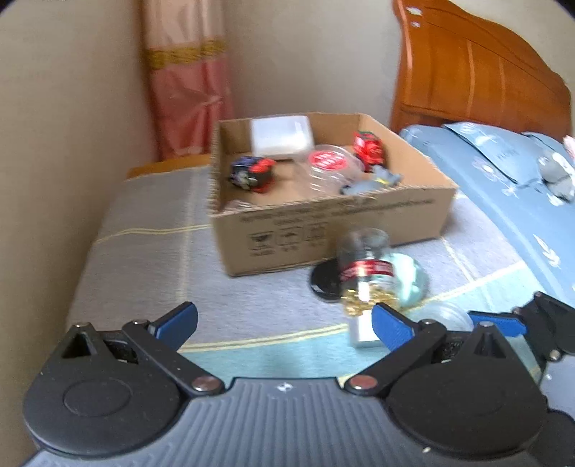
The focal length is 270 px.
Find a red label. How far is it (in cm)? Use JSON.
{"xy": [364, 268], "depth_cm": 19.7}
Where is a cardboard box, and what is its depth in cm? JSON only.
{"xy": [288, 231], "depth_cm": 22.6}
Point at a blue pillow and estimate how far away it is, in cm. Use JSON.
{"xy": [494, 146], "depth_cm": 72.2}
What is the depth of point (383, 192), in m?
0.22
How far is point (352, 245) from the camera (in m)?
0.21
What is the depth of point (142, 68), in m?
0.55
